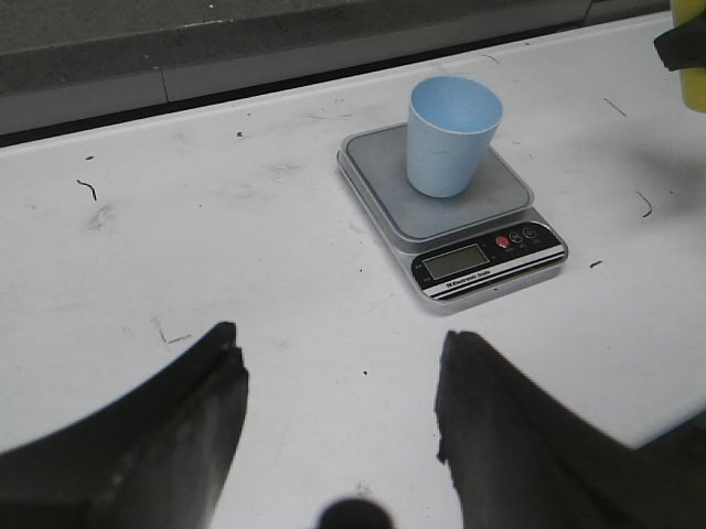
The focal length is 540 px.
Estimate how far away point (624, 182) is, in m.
0.569
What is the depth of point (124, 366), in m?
0.396
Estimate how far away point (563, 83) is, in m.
0.687
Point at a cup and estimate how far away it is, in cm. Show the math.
Pixel: (455, 112)
Edges: (446, 197), (459, 77)
Size in pixels = √((459 − 446)² + (197 − 77)²) = 121 px
Real size ≈ 10.0 cm
Distance = focal length × real size ÷ size in pixels = 540 × 10.0 ÷ 121 = 44.6 cm
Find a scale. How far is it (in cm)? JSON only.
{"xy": [479, 245], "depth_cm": 46.7}
